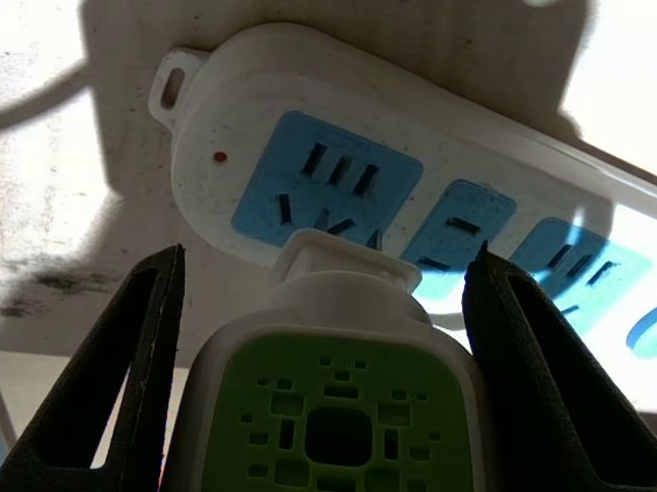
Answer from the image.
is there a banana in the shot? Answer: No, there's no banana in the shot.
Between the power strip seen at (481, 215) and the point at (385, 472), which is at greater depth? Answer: The power strip seen at (481, 215) is the farther one.
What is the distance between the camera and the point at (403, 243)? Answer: 16.8 cm or so.
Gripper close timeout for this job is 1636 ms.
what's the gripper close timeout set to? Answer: 1636 ms
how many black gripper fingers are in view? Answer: Two black gripper fingers are in view.
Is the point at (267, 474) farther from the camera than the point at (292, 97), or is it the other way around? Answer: My answer is the point at (292, 97).
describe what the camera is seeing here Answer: A gripper with two black fingers holds a white and green plug-like device in front of a white power strip with blue socket panels, on a scuffed pale surface.
